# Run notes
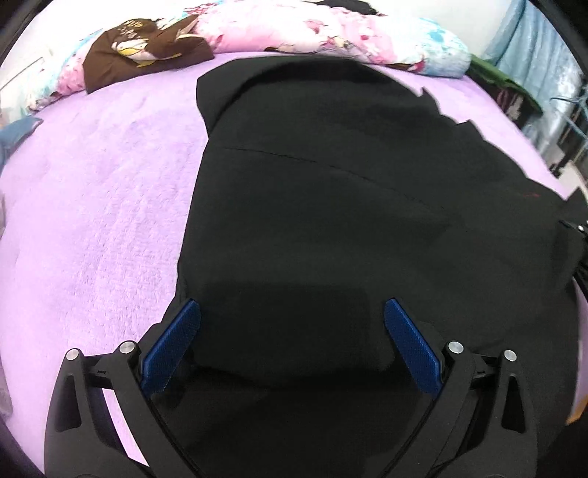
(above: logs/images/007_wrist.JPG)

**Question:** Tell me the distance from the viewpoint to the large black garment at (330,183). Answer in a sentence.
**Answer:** The scene depth at the large black garment at (330,183) is 15.5 centimetres.

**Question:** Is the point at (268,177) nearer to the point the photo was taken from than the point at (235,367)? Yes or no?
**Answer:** No.

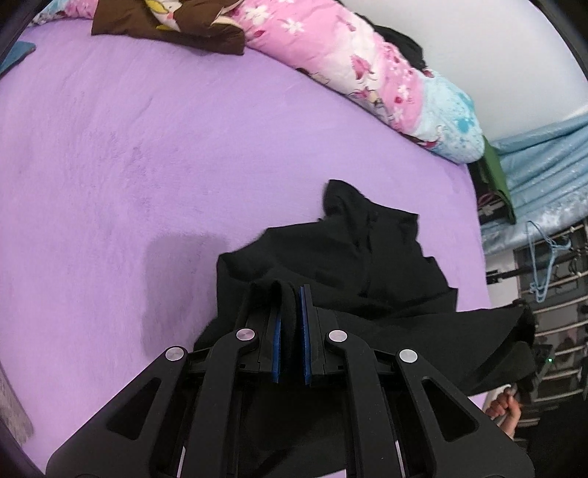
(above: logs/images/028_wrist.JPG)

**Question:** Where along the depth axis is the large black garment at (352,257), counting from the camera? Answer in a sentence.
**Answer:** In camera coordinates, the large black garment at (352,257) has a depth of 30.5 centimetres.

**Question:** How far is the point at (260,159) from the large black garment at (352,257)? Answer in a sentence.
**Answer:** A straight line from the point at (260,159) to the large black garment at (352,257) would be 20.0 centimetres long.

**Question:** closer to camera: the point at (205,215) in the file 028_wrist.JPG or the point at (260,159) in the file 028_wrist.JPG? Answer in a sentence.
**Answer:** Between the point at (260,159) in the file 028_wrist.JPG and the point at (205,215) in the file 028_wrist.JPG, the nearer to the camera turns out to be the point at (205,215) in the file 028_wrist.JPG.

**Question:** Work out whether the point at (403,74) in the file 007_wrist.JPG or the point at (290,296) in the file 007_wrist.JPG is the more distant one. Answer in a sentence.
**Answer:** Seen from the camera, of the point at (403,74) in the file 007_wrist.JPG and the point at (290,296) in the file 007_wrist.JPG the further one is the point at (403,74) in the file 007_wrist.JPG.

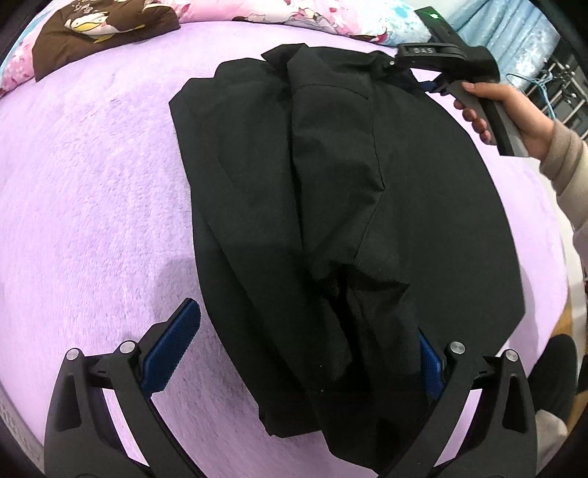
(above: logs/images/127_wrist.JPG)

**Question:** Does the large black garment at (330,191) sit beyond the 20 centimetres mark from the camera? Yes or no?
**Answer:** No.

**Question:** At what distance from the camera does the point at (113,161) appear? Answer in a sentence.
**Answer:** The point at (113,161) is at a depth of 17.1 centimetres.

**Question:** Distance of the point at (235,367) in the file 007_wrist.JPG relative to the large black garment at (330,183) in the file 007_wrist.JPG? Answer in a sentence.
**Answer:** The estimated distance from the point at (235,367) in the file 007_wrist.JPG to the large black garment at (330,183) in the file 007_wrist.JPG is 13.2 centimetres.

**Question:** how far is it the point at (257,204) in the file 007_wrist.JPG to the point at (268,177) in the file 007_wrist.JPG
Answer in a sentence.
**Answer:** Measured point to point, the point at (257,204) in the file 007_wrist.JPG and the point at (268,177) in the file 007_wrist.JPG are 2.2 centimetres apart.

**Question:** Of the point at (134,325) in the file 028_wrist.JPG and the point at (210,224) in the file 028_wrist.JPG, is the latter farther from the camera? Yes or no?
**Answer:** Yes.

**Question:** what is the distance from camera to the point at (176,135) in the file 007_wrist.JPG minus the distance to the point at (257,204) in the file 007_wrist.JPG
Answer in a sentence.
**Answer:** Behind the point at (257,204) in the file 007_wrist.JPG, at a greater camera distance, sits the point at (176,135) in the file 007_wrist.JPG, by 10.0 centimetres.

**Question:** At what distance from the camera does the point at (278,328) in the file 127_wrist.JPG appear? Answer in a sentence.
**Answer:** The distance from the camera to the point at (278,328) in the file 127_wrist.JPG is 10.2 centimetres.

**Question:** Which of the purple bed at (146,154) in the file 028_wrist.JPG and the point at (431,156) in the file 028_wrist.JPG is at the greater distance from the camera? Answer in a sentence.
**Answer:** From the camera's viewpoint, the farther of the purple bed at (146,154) in the file 028_wrist.JPG and the point at (431,156) in the file 028_wrist.JPG is the point at (431,156) in the file 028_wrist.JPG.

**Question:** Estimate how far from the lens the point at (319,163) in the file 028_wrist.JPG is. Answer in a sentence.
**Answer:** Measured from the camera, the point at (319,163) in the file 028_wrist.JPG is 38.5 centimetres away.

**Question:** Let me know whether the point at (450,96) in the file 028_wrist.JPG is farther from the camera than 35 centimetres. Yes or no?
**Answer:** Yes.

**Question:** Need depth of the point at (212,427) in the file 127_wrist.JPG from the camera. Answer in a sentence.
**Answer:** The depth of the point at (212,427) in the file 127_wrist.JPG is 10.4 centimetres.

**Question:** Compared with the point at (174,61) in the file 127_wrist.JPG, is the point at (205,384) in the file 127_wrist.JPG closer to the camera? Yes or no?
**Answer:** Yes.

